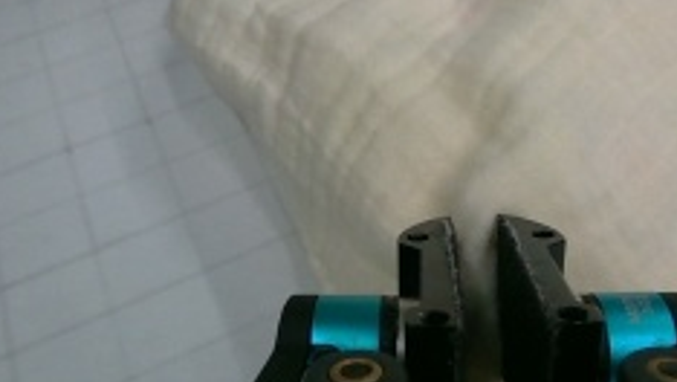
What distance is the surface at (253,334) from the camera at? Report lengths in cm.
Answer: 14.6 centimeters
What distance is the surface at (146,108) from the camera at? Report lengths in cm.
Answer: 19.8 centimeters
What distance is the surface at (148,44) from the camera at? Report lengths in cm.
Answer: 21.7 centimeters
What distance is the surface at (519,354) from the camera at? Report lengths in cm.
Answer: 8.3 centimeters
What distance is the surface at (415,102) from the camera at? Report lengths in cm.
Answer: 14.0 centimeters
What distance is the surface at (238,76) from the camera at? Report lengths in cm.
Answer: 17.8 centimeters
